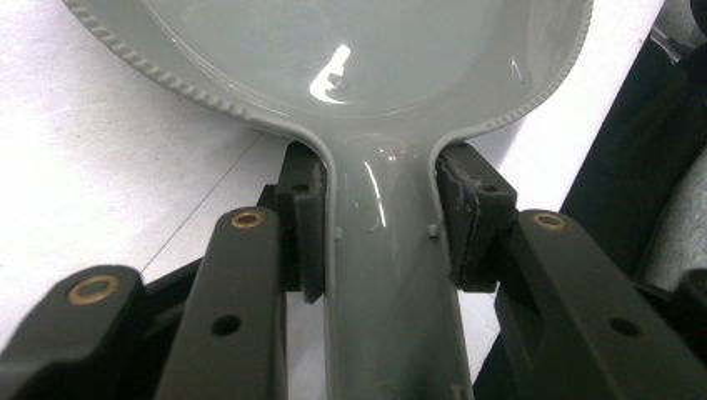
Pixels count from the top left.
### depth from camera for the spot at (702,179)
8.7 inches

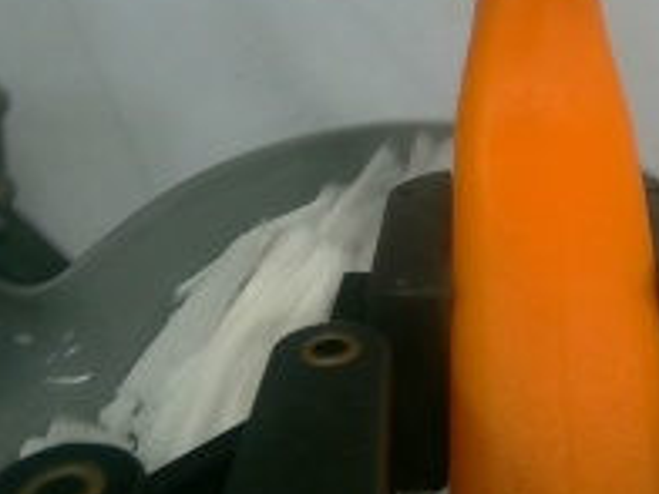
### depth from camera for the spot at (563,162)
3.3 inches

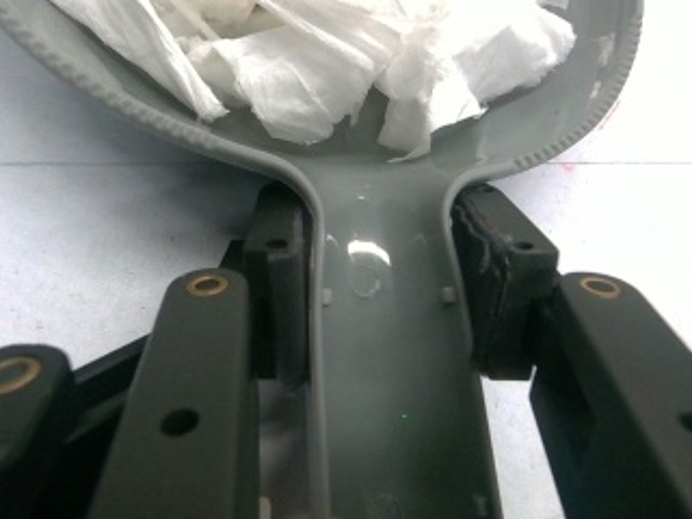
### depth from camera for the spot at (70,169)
4.1 inches

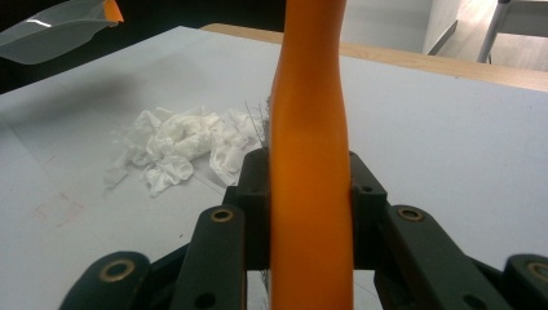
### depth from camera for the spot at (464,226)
7.8 inches

